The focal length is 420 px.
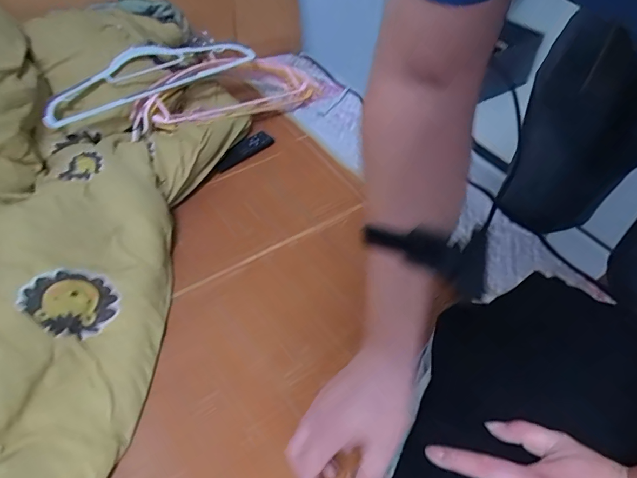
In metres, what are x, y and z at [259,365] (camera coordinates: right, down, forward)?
(-0.082, 0.175, 0.579)

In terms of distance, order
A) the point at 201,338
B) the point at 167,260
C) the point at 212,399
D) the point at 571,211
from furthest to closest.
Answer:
the point at 571,211 > the point at 167,260 > the point at 201,338 > the point at 212,399

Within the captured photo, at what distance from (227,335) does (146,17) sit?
769mm

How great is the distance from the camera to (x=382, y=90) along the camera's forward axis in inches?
13.98

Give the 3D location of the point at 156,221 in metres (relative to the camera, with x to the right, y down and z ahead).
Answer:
(-0.263, -0.028, 0.681)

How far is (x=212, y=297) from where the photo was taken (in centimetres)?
65.0

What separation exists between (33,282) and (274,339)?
1.057 feet

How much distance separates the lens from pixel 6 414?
0.452 meters

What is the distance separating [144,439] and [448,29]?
53.7cm

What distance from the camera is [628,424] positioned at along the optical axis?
1.425 ft

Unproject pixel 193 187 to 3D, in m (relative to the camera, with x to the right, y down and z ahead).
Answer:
(-0.238, -0.097, 0.794)

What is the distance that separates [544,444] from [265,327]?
374mm

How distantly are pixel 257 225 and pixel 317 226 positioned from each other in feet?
0.351

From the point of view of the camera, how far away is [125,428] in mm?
503

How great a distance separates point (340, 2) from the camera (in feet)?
4.410

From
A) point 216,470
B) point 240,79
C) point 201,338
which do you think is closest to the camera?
point 216,470

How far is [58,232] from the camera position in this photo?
554mm

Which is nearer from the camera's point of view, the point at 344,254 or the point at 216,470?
the point at 216,470

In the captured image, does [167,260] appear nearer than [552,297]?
No

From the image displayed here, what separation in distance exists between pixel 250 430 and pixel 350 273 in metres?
0.276

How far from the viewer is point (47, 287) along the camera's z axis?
1.754 feet

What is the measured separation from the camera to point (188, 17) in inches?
39.82
